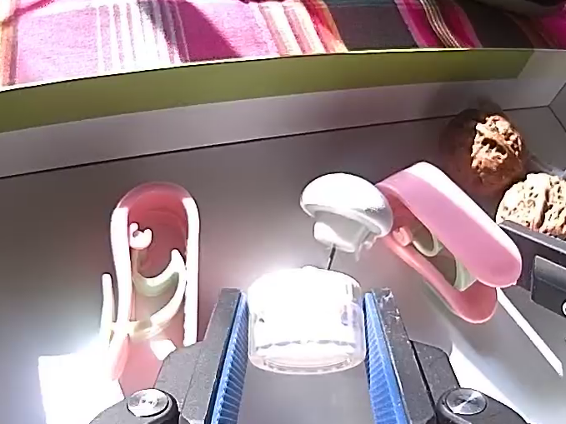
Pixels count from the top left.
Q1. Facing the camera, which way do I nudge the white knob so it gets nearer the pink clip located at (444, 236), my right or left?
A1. Left.

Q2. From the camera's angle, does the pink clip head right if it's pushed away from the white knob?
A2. Yes.

